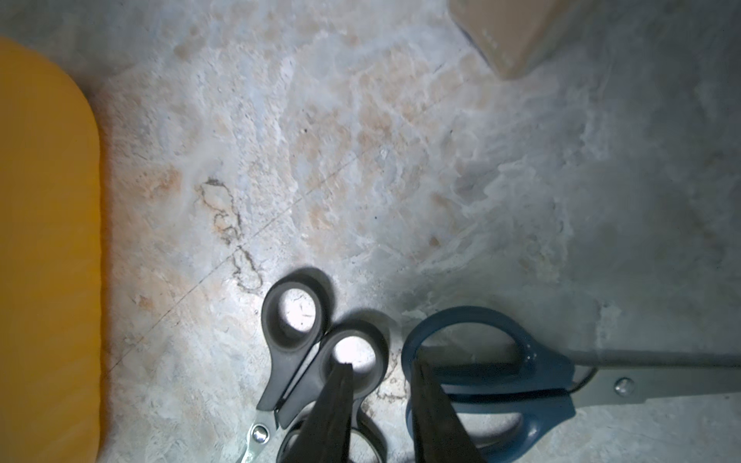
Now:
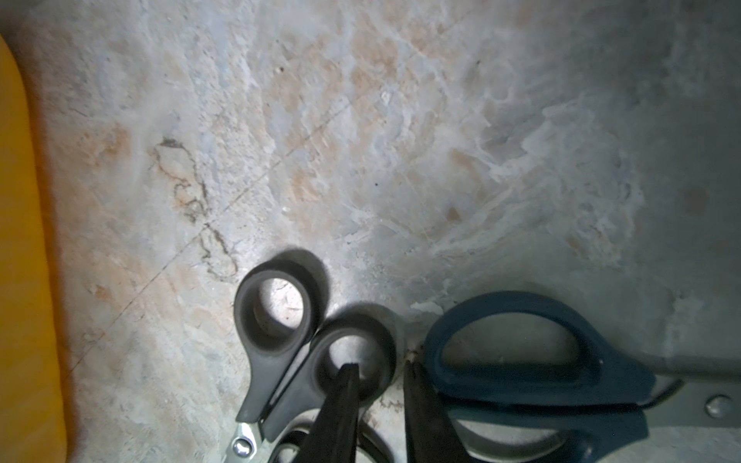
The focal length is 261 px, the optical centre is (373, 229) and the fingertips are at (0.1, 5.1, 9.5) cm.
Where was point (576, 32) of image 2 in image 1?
[519, 114]
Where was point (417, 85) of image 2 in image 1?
[406, 146]
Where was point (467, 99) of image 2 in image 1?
[444, 157]
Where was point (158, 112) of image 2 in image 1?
[205, 158]
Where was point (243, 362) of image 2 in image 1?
[262, 361]
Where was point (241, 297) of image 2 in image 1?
[267, 304]
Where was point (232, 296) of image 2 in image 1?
[258, 304]
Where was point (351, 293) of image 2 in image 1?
[355, 302]
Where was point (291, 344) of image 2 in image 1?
[305, 343]
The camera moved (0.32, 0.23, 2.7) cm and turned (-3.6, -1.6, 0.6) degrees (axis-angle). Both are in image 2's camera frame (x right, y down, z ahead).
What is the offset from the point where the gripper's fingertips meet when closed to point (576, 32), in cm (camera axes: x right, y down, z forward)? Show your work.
Match in image 1: (519, 114)
Lens distortion: small
Without the rotation = (519, 114) rotated by (3.6, 1.6, -0.6) degrees = (532, 90)
Disparity in y = 90 - 32 = 58 px
Pixels from centre = 90 - 229 = -139 px
Depth = (focal length · move down - pixels from centre · move ahead) / disparity = (261 · 0.23 - (-139) · 2.7) / 58 = (60.03 - (-375.3)) / 58 = 435.33 / 58 = 7.5 cm
Right of the camera ≈ 5.9 cm
Down from the camera ≈ -5.3 cm
Offset = (right, down, depth) - fingertips = (5.9, -5.3, 7.5) - (0.1, 5.1, 9.5) = (5.8, -10.4, -2.0) cm
Between the fingers? no
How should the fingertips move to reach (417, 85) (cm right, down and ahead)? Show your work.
Match in image 1: (406, 146)
Lens distortion: small
Without the rotation = (406, 146) rotated by (3.6, 1.6, -0.6) degrees = (413, 127)
Disparity in y = 127 - 85 = 42 px
Pixels from centre = 127 - 229 = -102 px
Depth = (focal length · move down - pixels from centre · move ahead) / disparity = (261 · 0.23 - (-102) · 2.7) / 42 = (60.03 - (-275.4)) / 42 = 335.43 / 42 = 8.0 cm
Right of the camera ≈ 1.3 cm
Down from the camera ≈ -4.1 cm
Offset = (right, down, depth) - fingertips = (1.3, -4.1, 8.0) - (0.1, 5.1, 9.5) = (1.2, -9.2, -1.5) cm
Between the fingers? no
